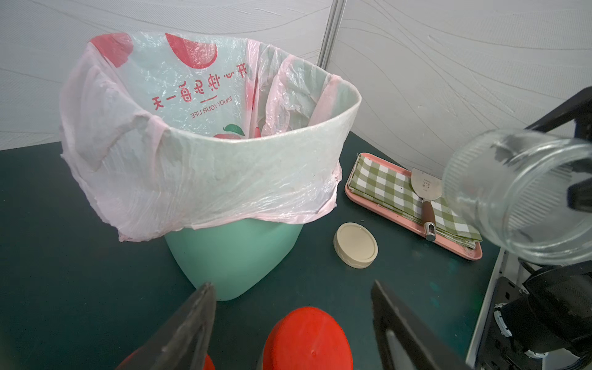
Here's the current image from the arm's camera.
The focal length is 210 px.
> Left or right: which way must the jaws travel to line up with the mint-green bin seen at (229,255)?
left
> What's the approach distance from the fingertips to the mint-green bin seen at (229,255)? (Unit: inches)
3.5 in
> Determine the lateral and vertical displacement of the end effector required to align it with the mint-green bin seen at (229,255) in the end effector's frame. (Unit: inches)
left by 2.5 in, down by 2.7 in
